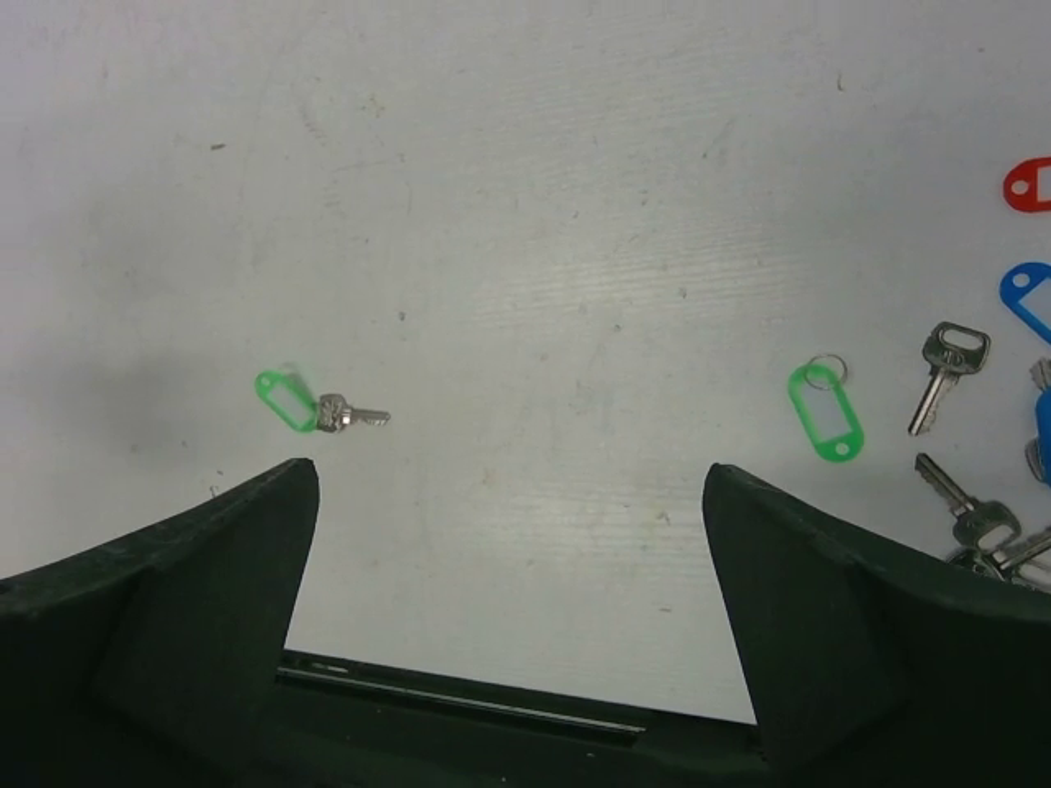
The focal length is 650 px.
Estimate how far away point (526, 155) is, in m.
0.350
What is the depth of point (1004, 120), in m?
0.270
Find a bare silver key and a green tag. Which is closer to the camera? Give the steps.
Bare silver key: pixel (337, 414), depth ≈ 40.5 cm
Green tag: pixel (830, 422), depth ≈ 30.3 cm
Compare the depths: 30.3 < 40.5
Answer: green tag
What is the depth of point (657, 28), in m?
0.320
